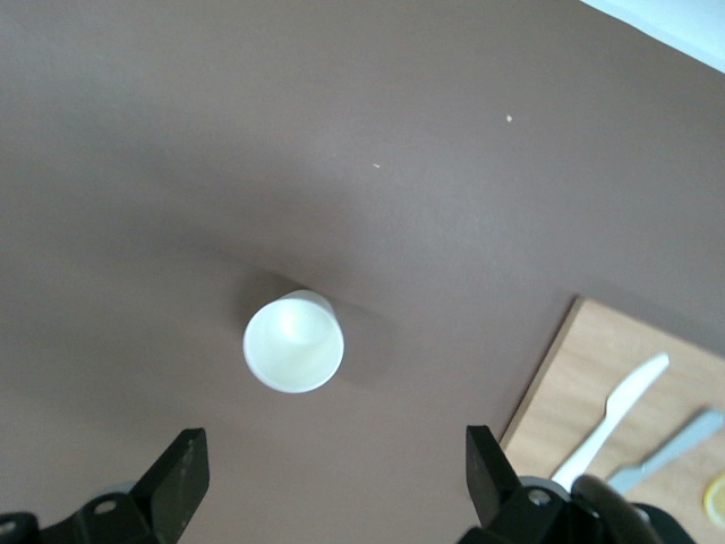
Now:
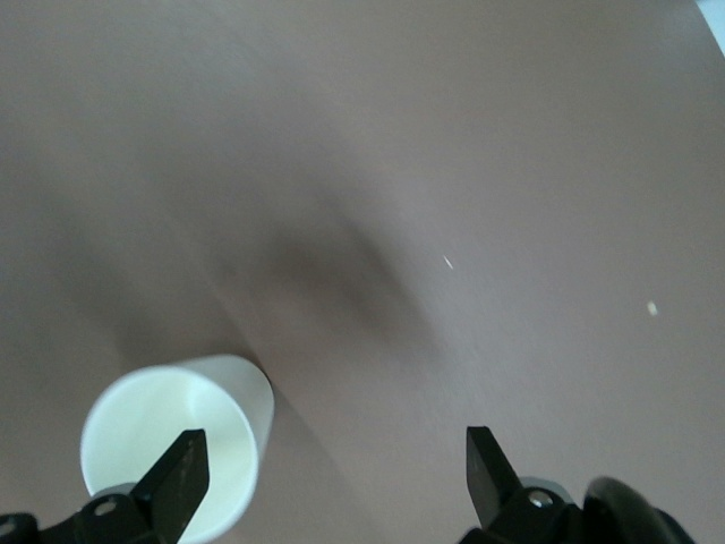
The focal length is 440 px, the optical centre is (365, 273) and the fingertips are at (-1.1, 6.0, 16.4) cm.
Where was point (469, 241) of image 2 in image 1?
[382, 146]
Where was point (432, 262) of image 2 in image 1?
[367, 171]
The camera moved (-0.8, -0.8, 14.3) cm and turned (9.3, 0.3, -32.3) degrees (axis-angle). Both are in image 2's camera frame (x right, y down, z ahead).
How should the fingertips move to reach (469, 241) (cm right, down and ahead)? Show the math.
Match in image 1: (382, 146)
Lens distortion: small
Without the rotation = (382, 146) rotated by (-9.3, -0.3, 32.3) degrees = (423, 244)
Shift in x = 423 - 469 = -46 px
Pixels from centre = 423 - 365 = 58 px
Depth = (focal length × move right - pixels from centre × move ahead) / shift = (440 × (-0.8) - 58 × 14.3) / (-46) = (-352 - 829.4) / (-46) = -1181.4 / (-46) = 25.7 cm
Right of the camera = (x - centre x) × depth / focal length = (469 - 365) × 25.7 / 440 = 6.1 cm
Down from the camera = (y - centre y) × depth / focal length = (241 - 273) × 25.7 / 440 = -1.9 cm
From the fingertips = (right, down, depth) - fingertips = (6.1, -1.9, 25.7) - (-1.1, 6.0, 16.4) = (7.2, -7.9, 9.3) cm
If I closed now, would that point be between the fingertips? no
